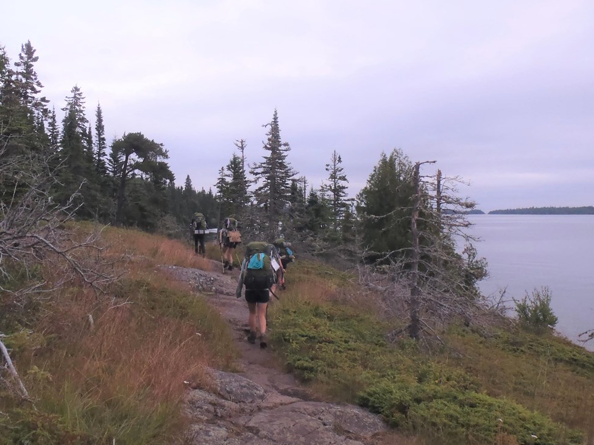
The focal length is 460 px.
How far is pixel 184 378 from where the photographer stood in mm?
4525

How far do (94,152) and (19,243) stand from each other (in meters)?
42.2

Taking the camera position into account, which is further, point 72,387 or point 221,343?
point 221,343

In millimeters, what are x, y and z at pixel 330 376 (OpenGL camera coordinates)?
(435, -2032, -6123)

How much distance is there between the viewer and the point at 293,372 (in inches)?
256

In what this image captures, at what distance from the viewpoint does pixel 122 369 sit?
4057 millimetres

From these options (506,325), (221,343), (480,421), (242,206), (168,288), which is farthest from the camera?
(242,206)

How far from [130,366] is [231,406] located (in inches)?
43.0

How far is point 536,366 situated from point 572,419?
5883 millimetres

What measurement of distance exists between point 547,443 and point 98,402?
4.24 meters

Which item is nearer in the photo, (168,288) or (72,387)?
(72,387)

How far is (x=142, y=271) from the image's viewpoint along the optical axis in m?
8.83

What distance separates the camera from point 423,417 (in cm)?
489

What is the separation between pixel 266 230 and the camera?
2727cm

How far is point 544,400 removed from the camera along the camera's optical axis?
7.22 metres

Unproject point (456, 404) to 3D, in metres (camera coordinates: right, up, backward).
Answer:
(1.79, -2.05, -5.29)

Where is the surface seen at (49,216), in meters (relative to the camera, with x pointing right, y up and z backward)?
(-2.90, 0.07, -5.27)

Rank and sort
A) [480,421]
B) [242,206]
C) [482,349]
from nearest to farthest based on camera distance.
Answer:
[480,421] → [482,349] → [242,206]

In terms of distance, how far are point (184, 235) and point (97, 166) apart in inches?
708

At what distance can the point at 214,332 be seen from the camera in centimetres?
691

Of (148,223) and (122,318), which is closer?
(122,318)

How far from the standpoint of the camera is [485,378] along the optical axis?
7803 millimetres

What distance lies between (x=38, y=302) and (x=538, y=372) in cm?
966
